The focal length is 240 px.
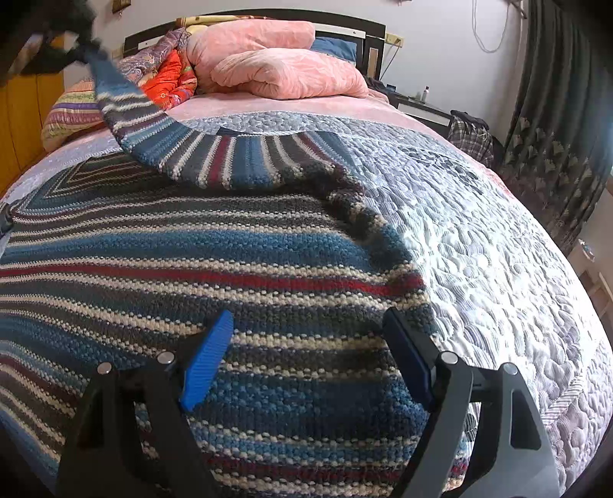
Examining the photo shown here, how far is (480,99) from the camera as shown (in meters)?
1.425

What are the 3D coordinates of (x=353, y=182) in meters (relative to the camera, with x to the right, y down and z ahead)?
(0.042, -0.063, 0.208)

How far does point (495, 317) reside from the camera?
154 millimetres

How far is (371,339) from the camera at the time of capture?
4.99 inches

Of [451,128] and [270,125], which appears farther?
[451,128]

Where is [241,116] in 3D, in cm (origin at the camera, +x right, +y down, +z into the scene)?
(-15.1, -30.9, 46.0)

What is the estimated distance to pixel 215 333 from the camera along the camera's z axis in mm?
94

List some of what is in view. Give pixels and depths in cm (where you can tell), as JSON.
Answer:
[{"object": "striped sweater", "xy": [238, 245], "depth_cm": 16.9}, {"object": "bed", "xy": [498, 245], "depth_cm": 22.8}, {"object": "sleeve", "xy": [127, 115]}]

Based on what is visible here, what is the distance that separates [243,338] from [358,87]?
3.456 feet

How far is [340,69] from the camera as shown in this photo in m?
0.702

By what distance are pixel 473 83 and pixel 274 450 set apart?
2.576m

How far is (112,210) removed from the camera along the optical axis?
18.3 centimetres

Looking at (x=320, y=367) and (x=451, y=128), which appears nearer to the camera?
(x=320, y=367)

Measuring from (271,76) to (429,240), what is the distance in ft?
2.232

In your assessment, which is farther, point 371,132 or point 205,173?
point 371,132

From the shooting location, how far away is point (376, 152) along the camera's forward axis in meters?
0.361

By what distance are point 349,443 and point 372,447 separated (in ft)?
0.041

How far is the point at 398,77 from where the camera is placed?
4.496ft
